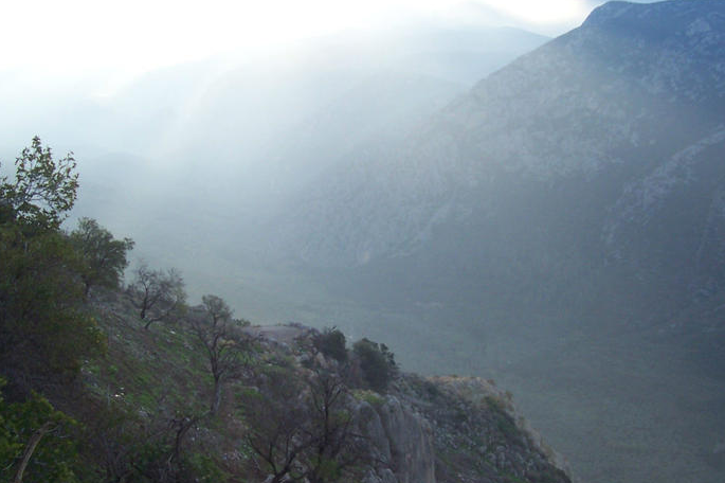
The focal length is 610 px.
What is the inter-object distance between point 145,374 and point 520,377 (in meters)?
53.5

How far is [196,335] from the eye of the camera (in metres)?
28.8

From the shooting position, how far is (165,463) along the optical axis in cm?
1156

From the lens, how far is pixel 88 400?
1325 cm

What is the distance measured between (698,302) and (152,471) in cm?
7774

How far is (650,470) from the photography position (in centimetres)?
4841

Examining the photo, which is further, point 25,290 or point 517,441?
point 517,441

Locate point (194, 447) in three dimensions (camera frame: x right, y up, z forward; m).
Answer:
(-4.33, -5.29, 15.57)

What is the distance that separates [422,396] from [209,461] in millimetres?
26285

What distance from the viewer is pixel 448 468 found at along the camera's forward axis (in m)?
29.1

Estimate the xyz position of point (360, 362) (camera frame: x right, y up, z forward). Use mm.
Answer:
(-145, -7251, 36557)

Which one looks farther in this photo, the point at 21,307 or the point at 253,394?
the point at 253,394

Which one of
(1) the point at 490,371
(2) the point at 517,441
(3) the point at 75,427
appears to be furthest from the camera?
(1) the point at 490,371

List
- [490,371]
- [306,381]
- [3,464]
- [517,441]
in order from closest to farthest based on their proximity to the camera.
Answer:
[3,464] → [306,381] → [517,441] → [490,371]

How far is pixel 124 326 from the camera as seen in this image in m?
23.1

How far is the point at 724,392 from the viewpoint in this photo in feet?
199

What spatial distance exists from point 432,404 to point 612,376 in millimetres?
35675

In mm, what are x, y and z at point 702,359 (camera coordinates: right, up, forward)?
(36171, -12617, 66236)

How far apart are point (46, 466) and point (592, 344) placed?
239ft

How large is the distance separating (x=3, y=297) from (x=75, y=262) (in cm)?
173

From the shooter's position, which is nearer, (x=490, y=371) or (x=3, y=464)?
(x=3, y=464)

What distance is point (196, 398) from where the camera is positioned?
2038cm

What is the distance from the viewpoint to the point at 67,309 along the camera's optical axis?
12.4 m
